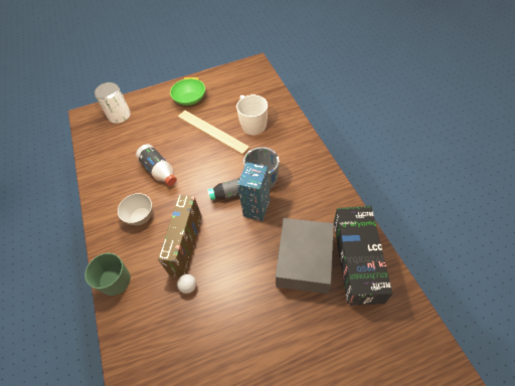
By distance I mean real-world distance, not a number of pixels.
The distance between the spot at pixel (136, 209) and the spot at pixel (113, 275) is 19.0 cm.
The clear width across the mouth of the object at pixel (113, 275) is 8.1 cm.
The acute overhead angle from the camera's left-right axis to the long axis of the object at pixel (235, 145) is 38°.
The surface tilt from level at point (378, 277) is 0°.
